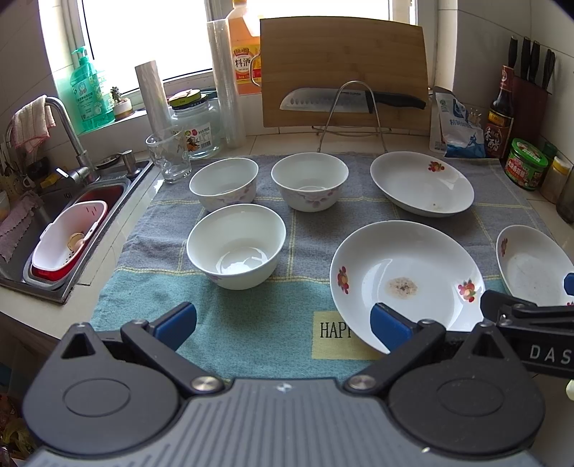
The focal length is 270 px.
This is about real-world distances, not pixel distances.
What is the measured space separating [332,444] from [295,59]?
575 mm

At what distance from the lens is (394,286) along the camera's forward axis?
0.930 feet

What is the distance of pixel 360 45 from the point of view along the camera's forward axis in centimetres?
42.4

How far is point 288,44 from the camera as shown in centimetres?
43.8

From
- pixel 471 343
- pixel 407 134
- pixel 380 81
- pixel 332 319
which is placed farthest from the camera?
pixel 407 134

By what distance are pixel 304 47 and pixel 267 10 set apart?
15.9 centimetres

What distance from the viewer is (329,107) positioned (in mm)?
480

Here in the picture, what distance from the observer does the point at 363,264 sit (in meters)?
0.304

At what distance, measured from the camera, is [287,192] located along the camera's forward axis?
356mm

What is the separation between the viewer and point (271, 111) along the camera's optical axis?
0.499 m

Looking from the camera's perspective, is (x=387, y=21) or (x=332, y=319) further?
(x=387, y=21)

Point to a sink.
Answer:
(53,215)

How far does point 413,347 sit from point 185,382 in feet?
0.225

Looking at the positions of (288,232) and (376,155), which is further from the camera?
(376,155)

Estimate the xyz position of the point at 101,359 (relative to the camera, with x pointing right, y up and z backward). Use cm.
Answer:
(-5.5, -3.5, -6.1)

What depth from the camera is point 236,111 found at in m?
0.529

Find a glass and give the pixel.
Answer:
[168,156]

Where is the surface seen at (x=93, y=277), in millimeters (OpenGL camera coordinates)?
(-300, -57, -341)

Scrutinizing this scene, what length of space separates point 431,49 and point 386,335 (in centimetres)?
73.8
